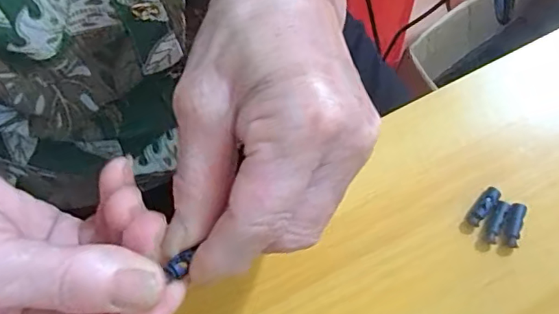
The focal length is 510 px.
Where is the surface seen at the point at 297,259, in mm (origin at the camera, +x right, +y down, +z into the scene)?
(10, 53, 266)

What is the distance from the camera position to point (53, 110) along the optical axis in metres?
0.303

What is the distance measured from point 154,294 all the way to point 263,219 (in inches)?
1.90

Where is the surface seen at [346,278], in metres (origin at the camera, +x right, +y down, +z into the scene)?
(0.035, 0.062, 0.263)

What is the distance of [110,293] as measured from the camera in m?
0.176

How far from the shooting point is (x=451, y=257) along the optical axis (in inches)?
10.48

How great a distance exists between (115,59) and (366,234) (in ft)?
0.531

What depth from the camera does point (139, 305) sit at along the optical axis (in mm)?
179

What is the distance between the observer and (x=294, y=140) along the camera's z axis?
155 mm

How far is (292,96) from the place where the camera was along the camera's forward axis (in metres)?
0.153

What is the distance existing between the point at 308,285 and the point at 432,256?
6.7cm

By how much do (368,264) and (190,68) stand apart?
5.65 inches

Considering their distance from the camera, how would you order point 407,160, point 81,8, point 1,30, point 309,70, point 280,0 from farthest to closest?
point 407,160
point 81,8
point 1,30
point 280,0
point 309,70

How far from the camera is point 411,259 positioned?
26.6 cm

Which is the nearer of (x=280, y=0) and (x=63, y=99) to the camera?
(x=280, y=0)

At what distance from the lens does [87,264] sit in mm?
176

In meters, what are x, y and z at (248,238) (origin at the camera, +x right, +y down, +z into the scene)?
(-0.010, 0.026, 0.166)

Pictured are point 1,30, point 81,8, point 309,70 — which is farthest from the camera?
point 81,8

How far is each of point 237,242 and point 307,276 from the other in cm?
10.6

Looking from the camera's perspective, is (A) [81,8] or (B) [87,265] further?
(A) [81,8]

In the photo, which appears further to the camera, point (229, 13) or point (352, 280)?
point (352, 280)

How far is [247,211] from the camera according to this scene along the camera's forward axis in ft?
0.535

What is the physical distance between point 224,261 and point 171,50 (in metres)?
0.137
